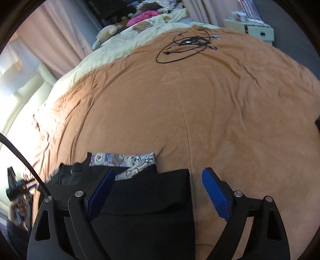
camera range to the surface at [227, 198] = 6.7 cm.
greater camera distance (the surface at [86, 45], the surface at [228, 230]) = The surface at [86, 45].
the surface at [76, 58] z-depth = 99.5 cm.
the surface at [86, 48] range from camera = 92.1 cm.
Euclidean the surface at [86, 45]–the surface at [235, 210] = 153.2 cm.
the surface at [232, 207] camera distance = 6.0 cm.
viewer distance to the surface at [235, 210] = 5.5 cm.
